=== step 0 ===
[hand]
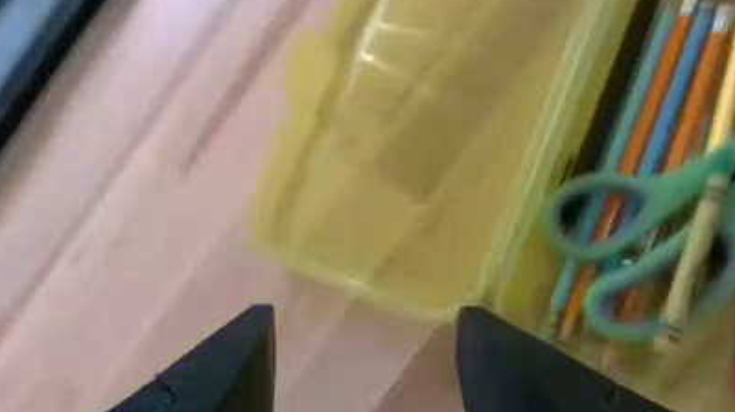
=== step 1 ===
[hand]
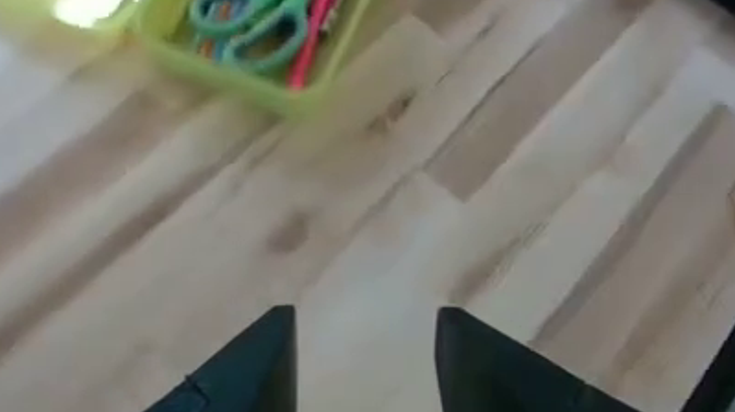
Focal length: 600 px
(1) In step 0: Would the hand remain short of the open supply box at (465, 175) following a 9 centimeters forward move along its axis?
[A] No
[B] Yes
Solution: [B]
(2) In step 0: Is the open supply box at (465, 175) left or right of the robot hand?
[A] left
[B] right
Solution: [B]
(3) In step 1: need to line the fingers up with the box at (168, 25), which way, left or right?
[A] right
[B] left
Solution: [B]
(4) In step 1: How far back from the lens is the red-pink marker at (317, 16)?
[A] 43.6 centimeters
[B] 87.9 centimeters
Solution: [A]
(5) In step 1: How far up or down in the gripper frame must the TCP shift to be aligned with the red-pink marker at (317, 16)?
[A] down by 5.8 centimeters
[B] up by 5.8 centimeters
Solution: [B]
